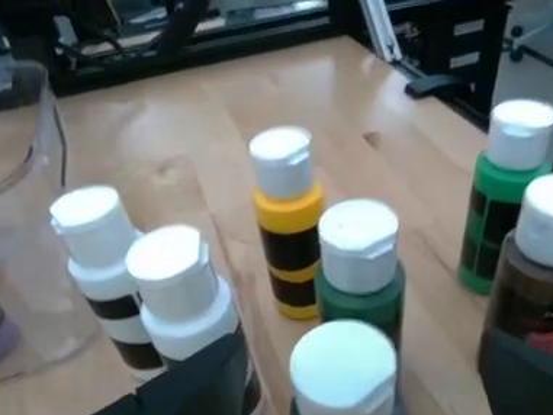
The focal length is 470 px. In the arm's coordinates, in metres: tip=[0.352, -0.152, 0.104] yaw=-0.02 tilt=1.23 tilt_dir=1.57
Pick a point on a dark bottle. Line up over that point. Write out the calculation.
Dark bottle: at (343, 399)
Spot straight below the gripper: (361, 373)
Error right in the picture ≈ -0.005 m
Error up in the picture ≈ -0.007 m
Picture right, in the arm's axes = (cos(yaw), sin(yaw)) = (cos(-0.02), sin(-0.02)) = (1.000, -0.020)
Picture up, in the arm's axes = (-sin(yaw), cos(yaw)) = (0.020, 1.000)
Move = error right · picture right + error up · picture up = -0.005 · (1.000, -0.020) + (-0.007) · (0.020, 1.000) = (-0.005, -0.007) m
Target = tip + move = (0.352, -0.152) + (-0.005, -0.007) = (0.347, -0.159) m
Distance to move = √((-0.005)² + (-0.007)²) = 0.009 m
Lined up before the move (within 0.02 m)? 0.009 < 0.02, so yes
